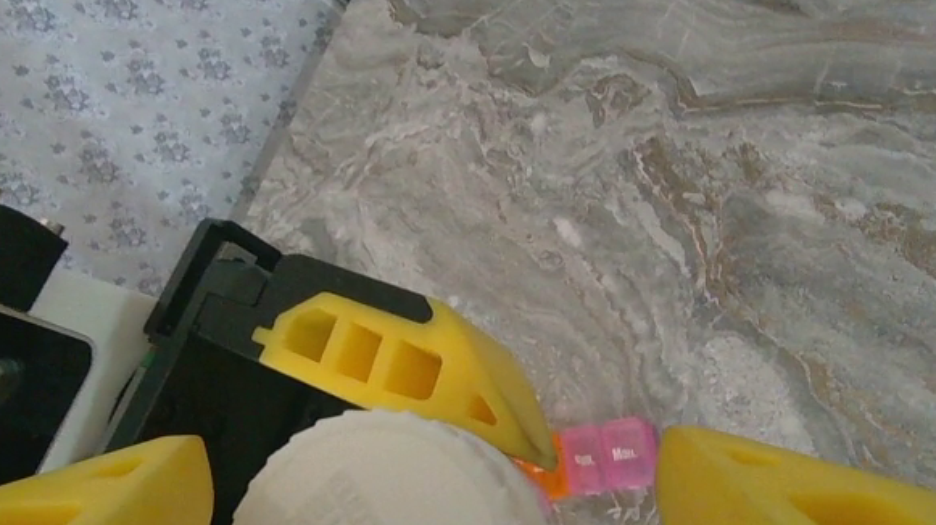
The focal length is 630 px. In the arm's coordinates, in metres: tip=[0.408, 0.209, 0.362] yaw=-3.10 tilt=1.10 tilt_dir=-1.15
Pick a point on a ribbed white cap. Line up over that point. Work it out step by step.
Ribbed white cap: pixel (382, 511)
Where the gripper would land: (433, 461)
Error right in the picture ≈ 0.001 m
Error up in the picture ≈ -0.007 m
Picture right, in the arm's axes = (cos(yaw), sin(yaw)) = (cos(-3.10), sin(-3.10)) = (-0.999, -0.042)
Picture up, in the arm's axes = (-sin(yaw), cos(yaw)) = (0.042, -0.999)
Move = error right * picture right + error up * picture up = 0.001 * (-0.999, -0.042) + (-0.007) * (0.042, -0.999) = (-0.001, 0.007) m
New position = tip + move = (0.408, 0.209) + (-0.001, 0.007) = (0.407, 0.216) m
Length of the move = sqrt((-0.001)^2 + 0.007^2) = 0.007 m
Lined up before moving (within 0.02 m)? 0.007 < 0.02, so yes
